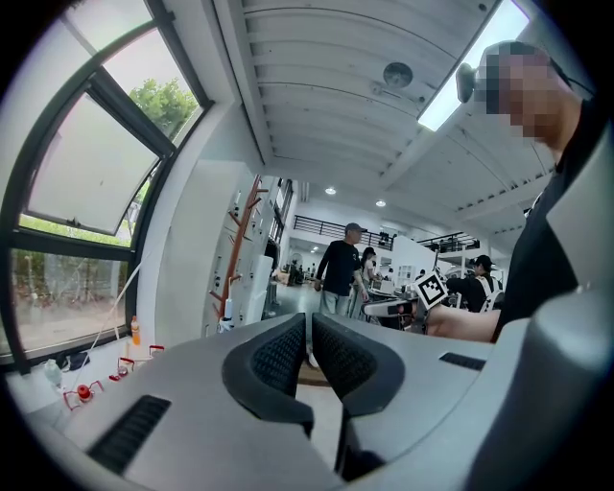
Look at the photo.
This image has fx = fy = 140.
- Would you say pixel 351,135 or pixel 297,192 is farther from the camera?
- Pixel 297,192.
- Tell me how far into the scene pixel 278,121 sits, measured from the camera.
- About 5.0 ft.
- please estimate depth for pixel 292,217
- About 15.2 ft.
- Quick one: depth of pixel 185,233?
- About 2.5 ft.
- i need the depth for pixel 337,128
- About 5.0 ft.
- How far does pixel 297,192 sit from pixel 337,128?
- About 10.7 ft.
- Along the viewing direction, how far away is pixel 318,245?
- About 15.8 ft.
